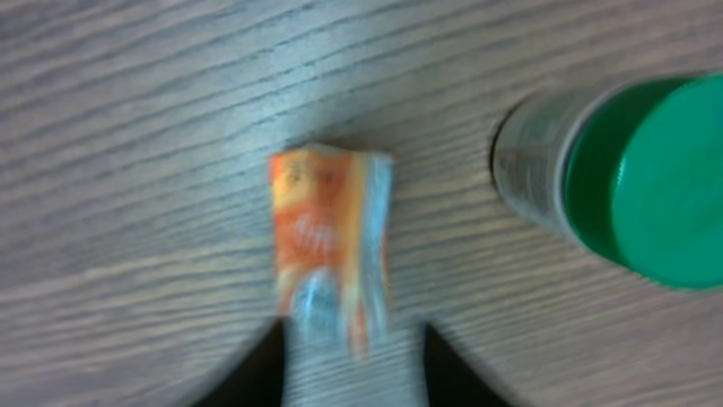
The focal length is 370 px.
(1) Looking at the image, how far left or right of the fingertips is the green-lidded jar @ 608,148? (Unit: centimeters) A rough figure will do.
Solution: right 7 centimeters
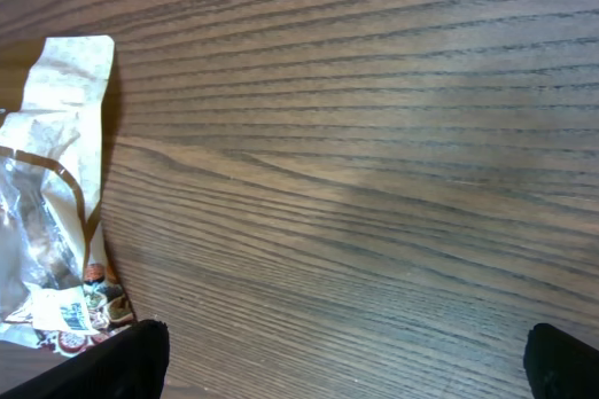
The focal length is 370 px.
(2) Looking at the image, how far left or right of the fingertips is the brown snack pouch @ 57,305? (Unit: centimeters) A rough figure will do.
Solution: left 19 centimeters
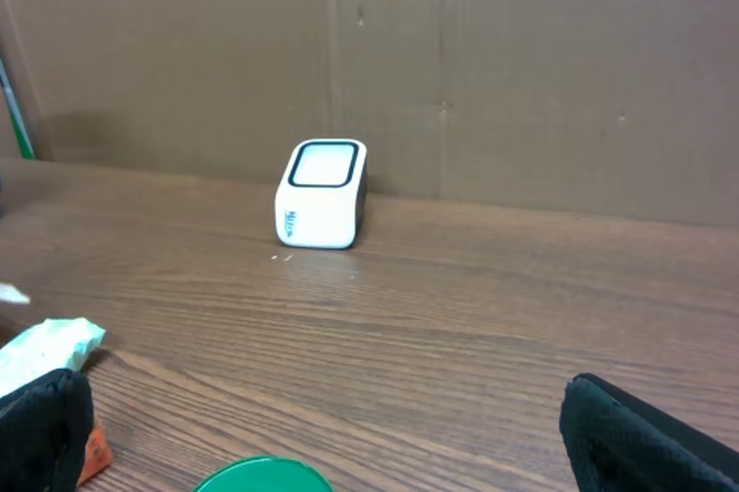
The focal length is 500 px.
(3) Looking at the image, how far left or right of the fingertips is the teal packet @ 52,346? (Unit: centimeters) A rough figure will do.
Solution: left 21 centimeters
